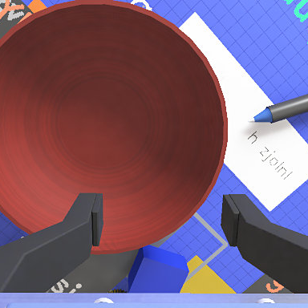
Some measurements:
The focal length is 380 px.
Check: the block at pixel <157, 272> nearer than 17 cm to camera? Answer: No
Where along the depth axis is the bowl at pixel <98, 121>, counting from the camera? In cm, please. Digits only. Answer: 28.5
Along the viewing direction, how far away is the marker at pixel <304, 103>? In cm, please. Digits only. Answer: 28.6
depth of the spot at pixel <83, 279>
In cm, please. Digits only. Answer: 32.2
Is the spot at pixel <258, 48> more remote from the camera than the spot at pixel <36, 48>? Answer: Yes
Where along the depth axis is the spot at pixel <258, 200>, counting from the camera? In cm, please. Digits only. Answer: 31.8
In the actual world, the marker at pixel <304, 103> is how far from the bowl at pixel <98, 121>? In cm, please. Digits only. Answer: 15.6
